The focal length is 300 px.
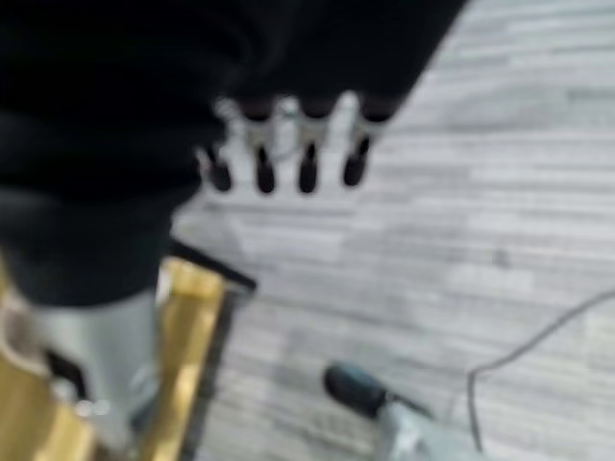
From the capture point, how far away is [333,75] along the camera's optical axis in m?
0.084

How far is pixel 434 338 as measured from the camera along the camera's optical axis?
0.557 m

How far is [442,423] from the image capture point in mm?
509

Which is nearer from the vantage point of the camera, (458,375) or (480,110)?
(458,375)

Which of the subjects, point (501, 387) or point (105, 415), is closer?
point (105, 415)

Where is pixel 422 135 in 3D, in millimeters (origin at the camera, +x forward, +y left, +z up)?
(700, -297, 252)

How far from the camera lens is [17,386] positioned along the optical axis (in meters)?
0.419

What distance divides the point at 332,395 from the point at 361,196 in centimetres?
42.5

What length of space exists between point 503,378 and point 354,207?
1.376 ft

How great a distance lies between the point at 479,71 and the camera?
0.703 metres

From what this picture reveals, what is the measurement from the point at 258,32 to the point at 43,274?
8.5 cm

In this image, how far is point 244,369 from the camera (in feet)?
2.162

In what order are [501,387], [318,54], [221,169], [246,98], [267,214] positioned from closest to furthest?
[318,54] < [246,98] < [221,169] < [501,387] < [267,214]

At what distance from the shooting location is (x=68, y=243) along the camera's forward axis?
0.256ft

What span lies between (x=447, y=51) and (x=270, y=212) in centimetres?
59.5

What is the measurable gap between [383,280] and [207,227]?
496mm

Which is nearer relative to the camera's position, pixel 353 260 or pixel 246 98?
pixel 246 98

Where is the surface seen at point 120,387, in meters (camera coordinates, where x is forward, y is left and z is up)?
(0.144, 0.082, -0.068)

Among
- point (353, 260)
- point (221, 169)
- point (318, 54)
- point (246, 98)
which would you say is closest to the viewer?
point (318, 54)

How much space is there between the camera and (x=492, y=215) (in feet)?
1.947

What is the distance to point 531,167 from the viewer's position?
0.597 metres

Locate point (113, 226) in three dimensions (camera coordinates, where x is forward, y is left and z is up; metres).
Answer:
(0.078, 0.046, 0.005)

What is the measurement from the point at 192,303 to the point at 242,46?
628 mm
